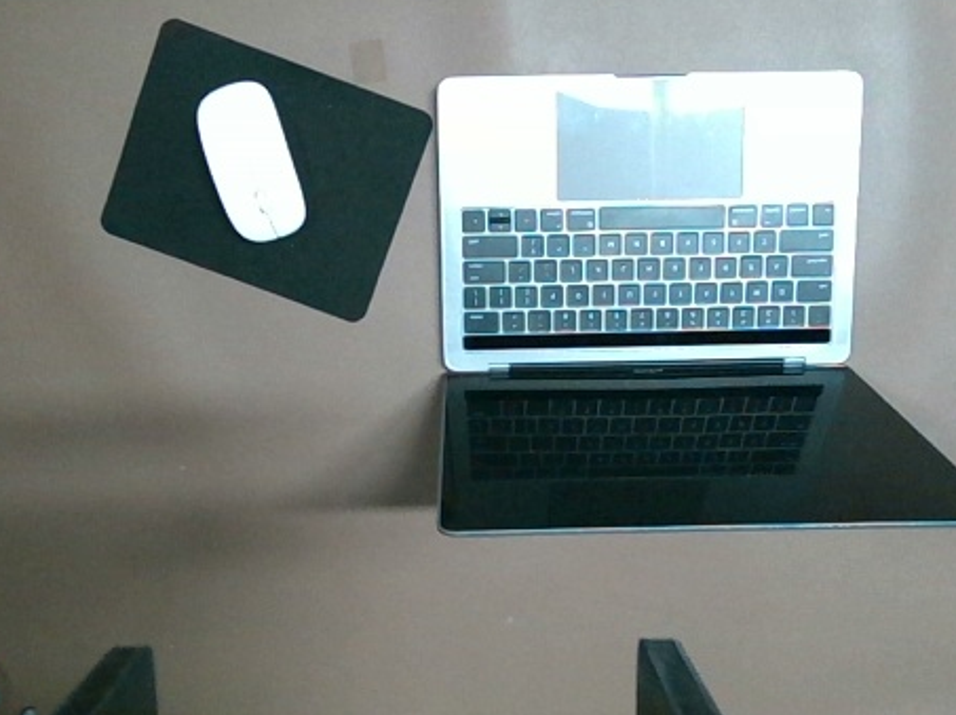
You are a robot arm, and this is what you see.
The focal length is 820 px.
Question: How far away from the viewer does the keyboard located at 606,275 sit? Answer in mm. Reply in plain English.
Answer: The keyboard located at 606,275 lies at roughly 601 mm from the camera.

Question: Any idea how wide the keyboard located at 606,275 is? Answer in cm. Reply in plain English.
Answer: The real-world width of the keyboard located at 606,275 is close to 10.0 cm.

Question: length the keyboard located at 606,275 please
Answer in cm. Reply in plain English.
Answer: From one end to the other, the keyboard located at 606,275 is roughly 27.1 cm.

